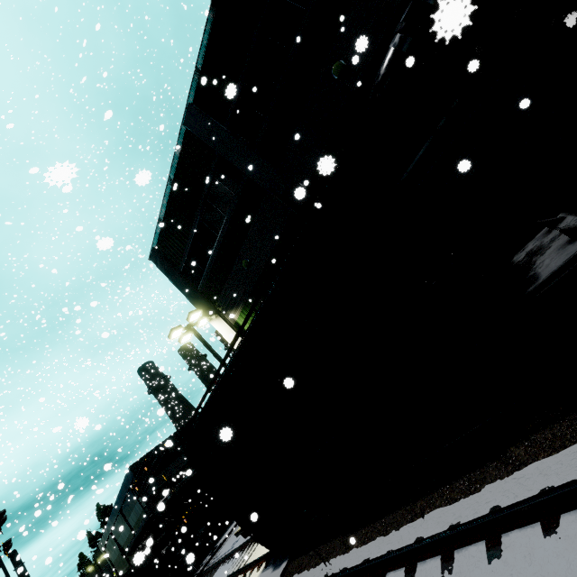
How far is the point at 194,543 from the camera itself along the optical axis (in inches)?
1050

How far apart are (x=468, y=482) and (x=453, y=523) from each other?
2.51 ft

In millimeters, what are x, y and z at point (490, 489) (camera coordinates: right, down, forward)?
(3047, 3034, 4344)

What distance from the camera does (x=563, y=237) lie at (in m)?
4.53

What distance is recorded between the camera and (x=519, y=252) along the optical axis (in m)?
6.16

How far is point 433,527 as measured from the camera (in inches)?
185

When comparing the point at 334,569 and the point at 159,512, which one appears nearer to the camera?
the point at 334,569

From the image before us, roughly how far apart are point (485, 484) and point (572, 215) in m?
4.71

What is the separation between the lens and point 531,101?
24.1 feet

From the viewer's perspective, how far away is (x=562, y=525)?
9.82 feet

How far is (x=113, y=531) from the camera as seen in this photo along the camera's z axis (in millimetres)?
38531

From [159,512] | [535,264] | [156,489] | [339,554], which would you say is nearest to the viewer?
[535,264]

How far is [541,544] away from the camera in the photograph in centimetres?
305

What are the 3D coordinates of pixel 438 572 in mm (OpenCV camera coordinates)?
(2012, 3813, 3867)

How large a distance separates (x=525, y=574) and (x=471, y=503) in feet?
5.12

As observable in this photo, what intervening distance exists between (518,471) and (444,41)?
915cm

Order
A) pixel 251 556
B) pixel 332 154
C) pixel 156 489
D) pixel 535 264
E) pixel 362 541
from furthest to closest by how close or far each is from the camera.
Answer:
pixel 156 489 > pixel 251 556 > pixel 332 154 > pixel 362 541 > pixel 535 264

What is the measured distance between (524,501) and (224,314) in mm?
13542

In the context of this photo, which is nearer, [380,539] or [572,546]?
[572,546]

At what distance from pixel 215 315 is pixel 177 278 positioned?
133 inches

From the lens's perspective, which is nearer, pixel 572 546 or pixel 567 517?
pixel 572 546

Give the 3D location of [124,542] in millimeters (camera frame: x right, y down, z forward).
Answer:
(-20880, 32383, 36812)

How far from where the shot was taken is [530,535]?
3199 millimetres
